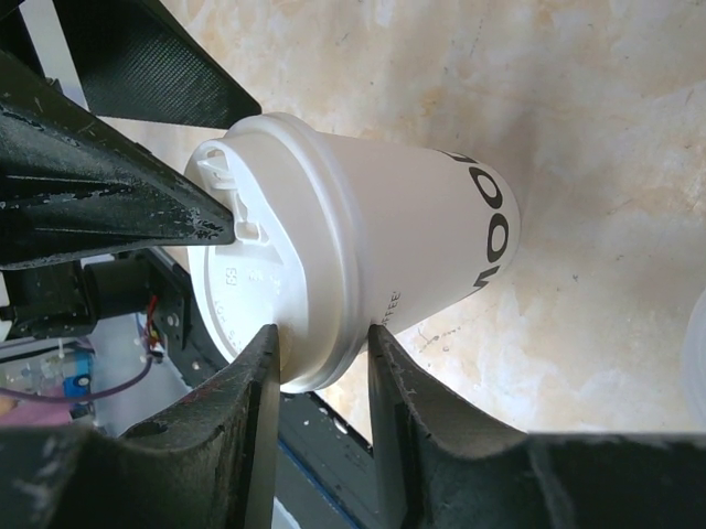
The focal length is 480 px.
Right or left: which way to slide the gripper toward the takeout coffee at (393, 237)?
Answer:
Right
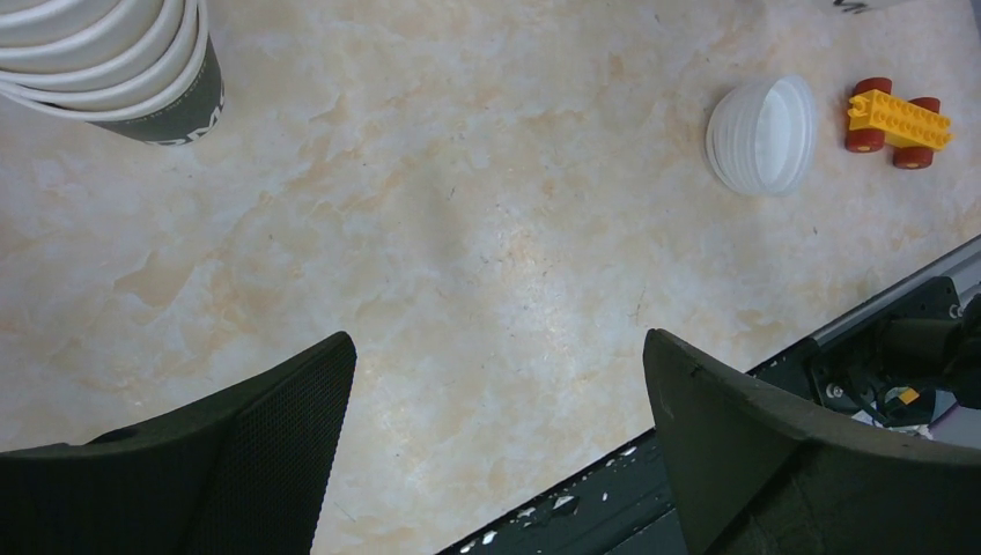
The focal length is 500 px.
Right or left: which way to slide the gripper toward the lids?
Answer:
Right
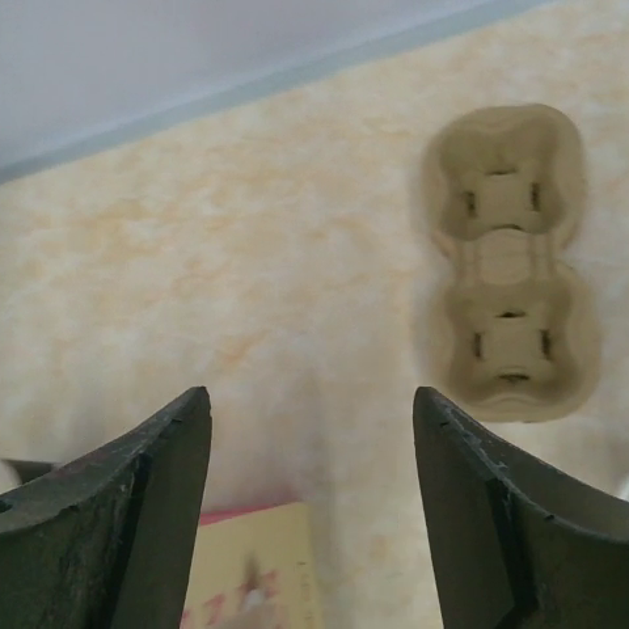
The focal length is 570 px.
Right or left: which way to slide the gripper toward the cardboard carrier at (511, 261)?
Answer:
Right
